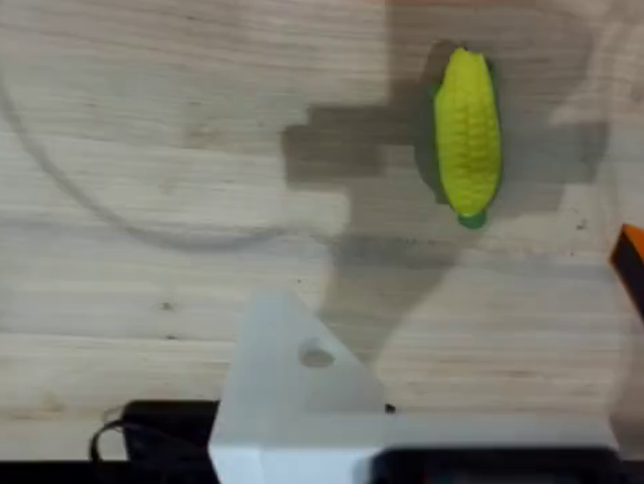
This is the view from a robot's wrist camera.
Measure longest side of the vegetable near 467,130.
Roughly 9 centimetres.
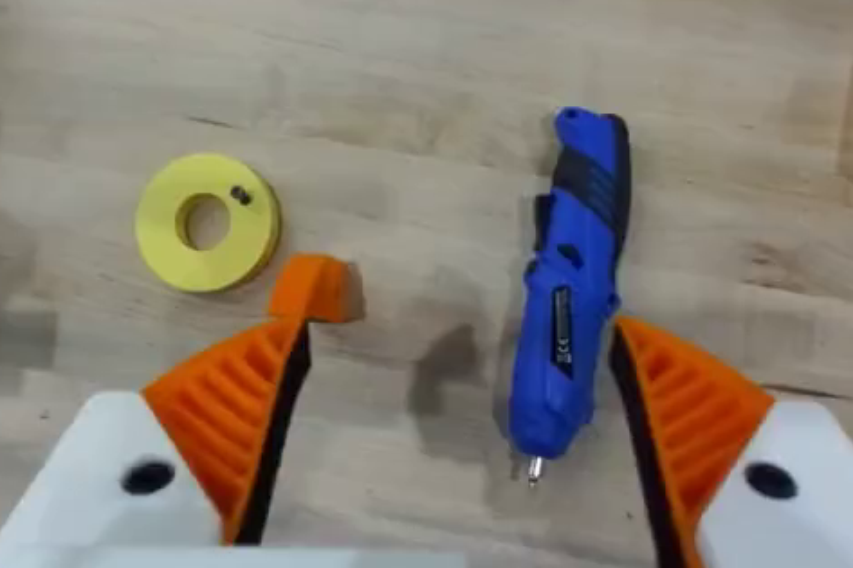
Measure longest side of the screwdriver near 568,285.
Roughly 20 centimetres.
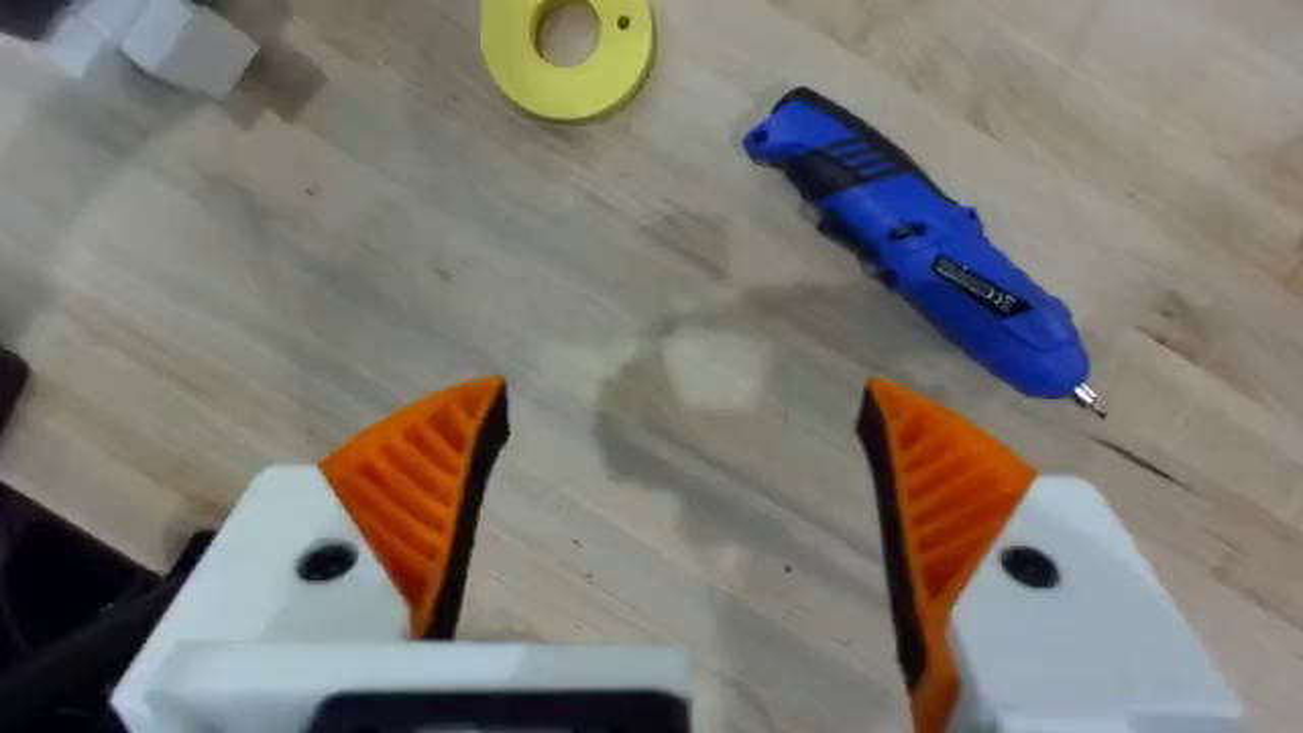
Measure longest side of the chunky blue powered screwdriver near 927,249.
Roughly 20 centimetres.
